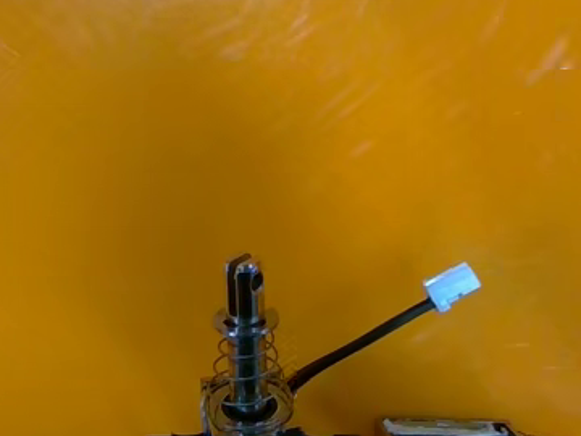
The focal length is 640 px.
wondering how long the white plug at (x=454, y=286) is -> 1.0 cm
